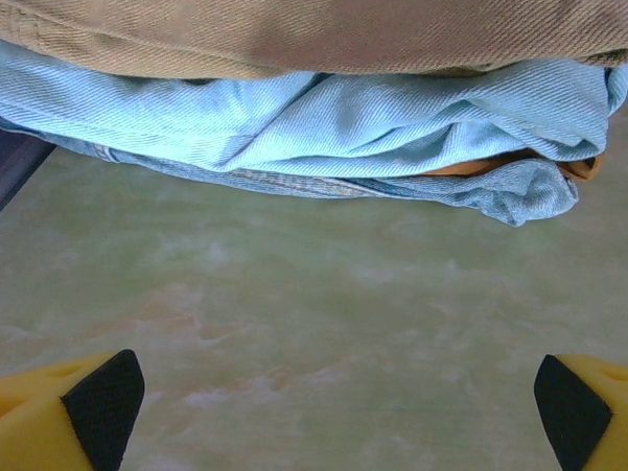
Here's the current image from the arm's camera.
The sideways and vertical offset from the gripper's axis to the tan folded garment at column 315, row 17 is 1.0 cm left and 6.5 cm up.
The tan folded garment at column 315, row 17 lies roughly 11.5 cm from the fingertips.
